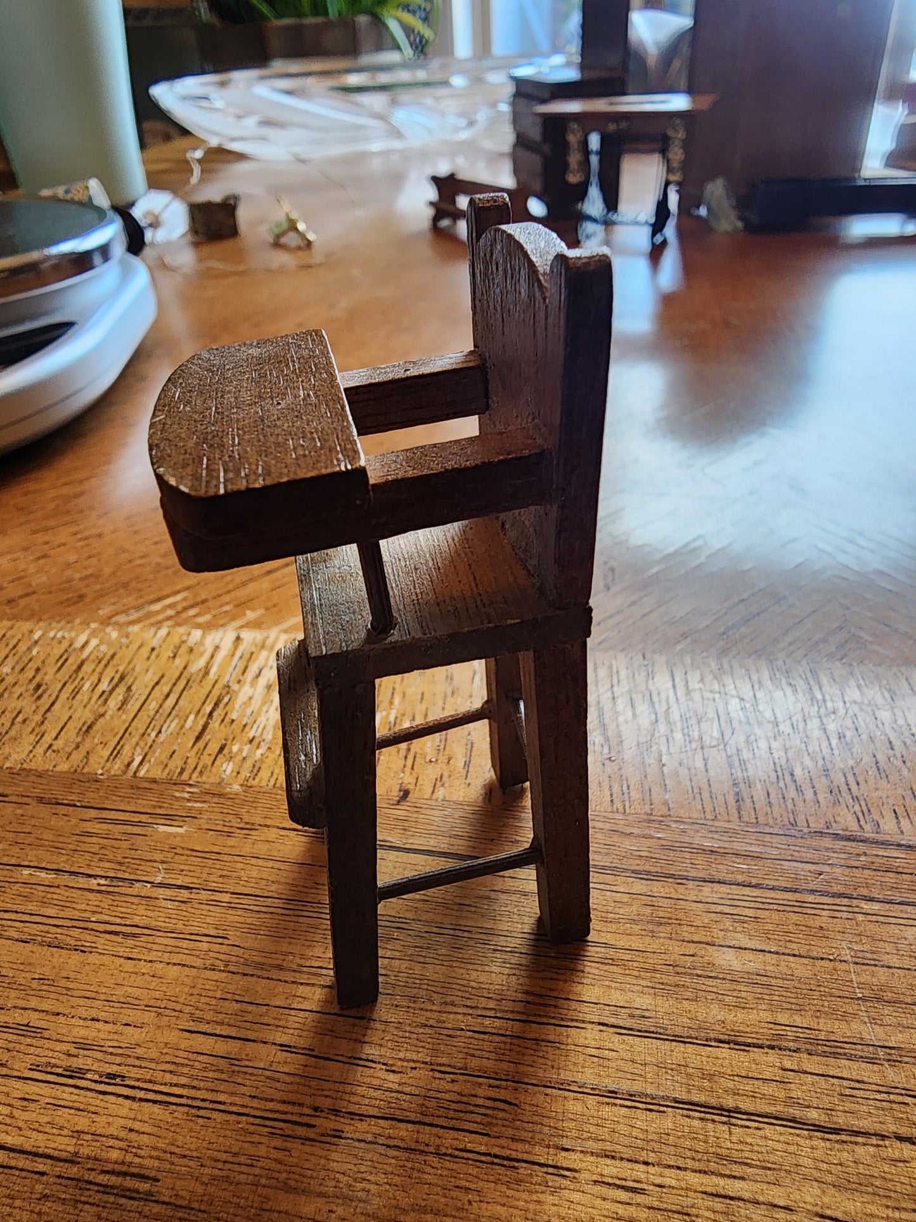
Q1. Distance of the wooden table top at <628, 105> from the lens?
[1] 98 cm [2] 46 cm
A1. 2

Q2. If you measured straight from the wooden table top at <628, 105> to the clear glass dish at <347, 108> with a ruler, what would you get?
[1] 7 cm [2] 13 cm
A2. 2

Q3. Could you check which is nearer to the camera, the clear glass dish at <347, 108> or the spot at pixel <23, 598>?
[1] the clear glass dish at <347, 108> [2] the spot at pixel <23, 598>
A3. 2

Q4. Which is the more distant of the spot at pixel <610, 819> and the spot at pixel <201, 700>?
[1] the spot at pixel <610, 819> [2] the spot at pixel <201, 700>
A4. 2

